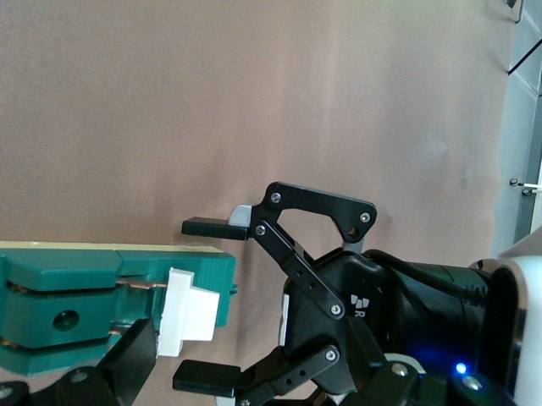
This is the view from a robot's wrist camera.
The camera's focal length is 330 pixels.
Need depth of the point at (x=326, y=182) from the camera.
287 mm
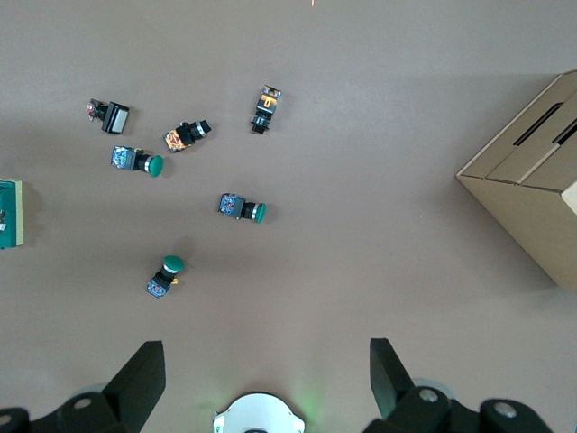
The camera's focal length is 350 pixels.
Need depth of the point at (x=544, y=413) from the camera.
729 mm
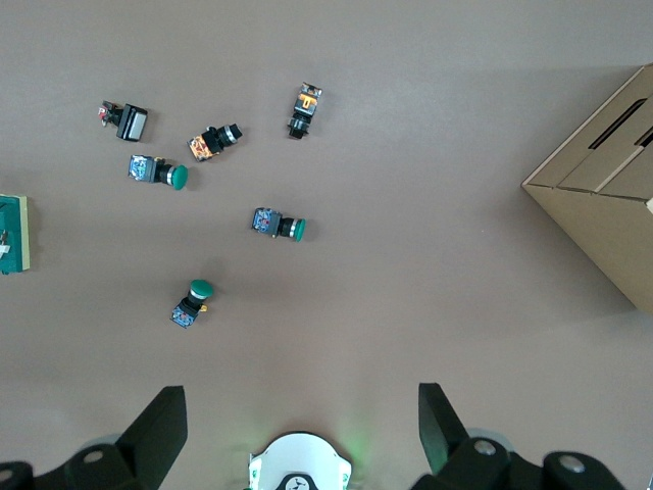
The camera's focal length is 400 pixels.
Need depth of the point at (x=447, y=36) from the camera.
576 mm
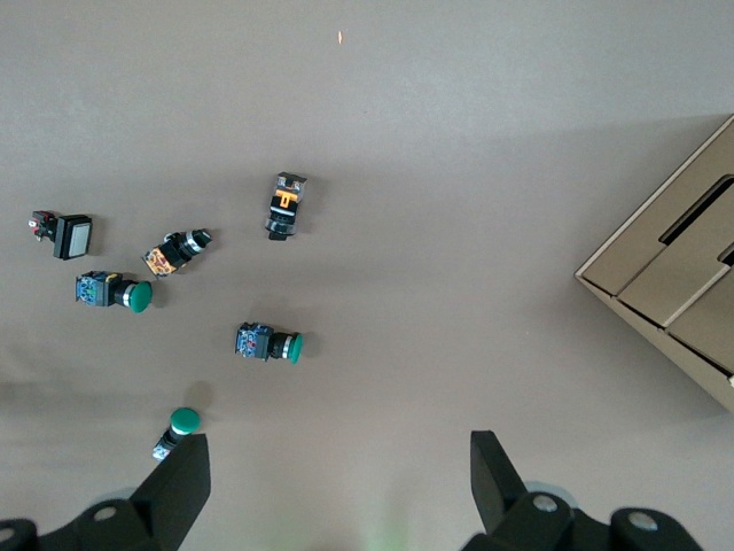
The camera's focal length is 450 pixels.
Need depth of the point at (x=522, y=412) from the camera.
605 mm
